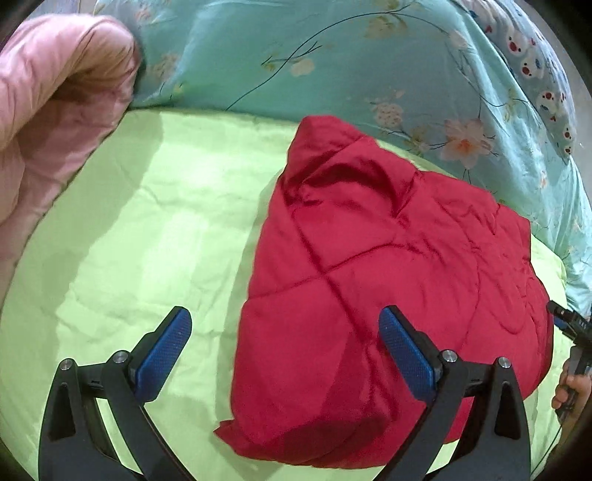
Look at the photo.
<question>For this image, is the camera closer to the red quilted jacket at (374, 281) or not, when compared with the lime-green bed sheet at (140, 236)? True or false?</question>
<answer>True</answer>
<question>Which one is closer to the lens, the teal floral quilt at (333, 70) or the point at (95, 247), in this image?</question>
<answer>The point at (95, 247)</answer>
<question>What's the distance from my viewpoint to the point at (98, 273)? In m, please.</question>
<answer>0.180m</answer>
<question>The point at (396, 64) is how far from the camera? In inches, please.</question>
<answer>8.2in</answer>
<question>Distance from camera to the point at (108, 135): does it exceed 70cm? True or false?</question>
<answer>False</answer>
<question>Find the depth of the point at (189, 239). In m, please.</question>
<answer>0.222m</answer>
